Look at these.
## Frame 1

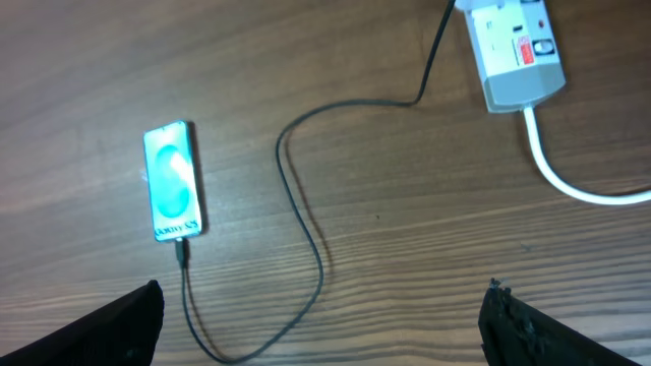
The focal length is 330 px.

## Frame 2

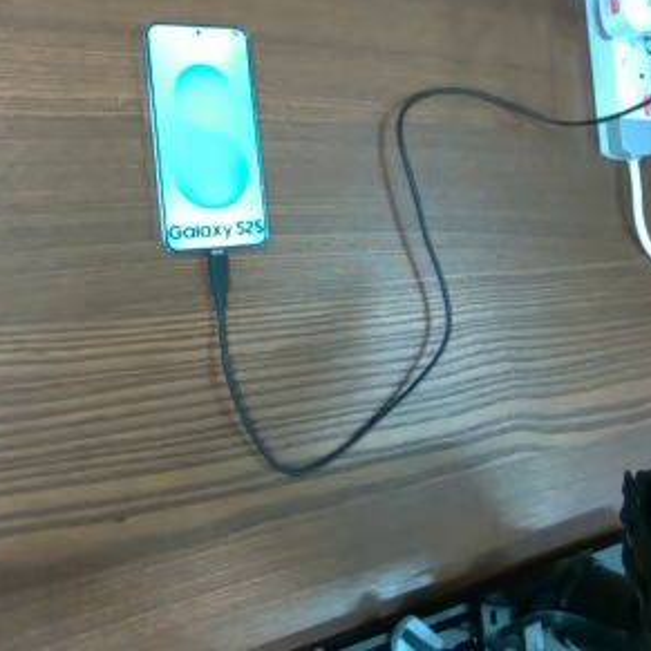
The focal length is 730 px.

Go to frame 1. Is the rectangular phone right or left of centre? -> Left.
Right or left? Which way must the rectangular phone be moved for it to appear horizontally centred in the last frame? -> Right.
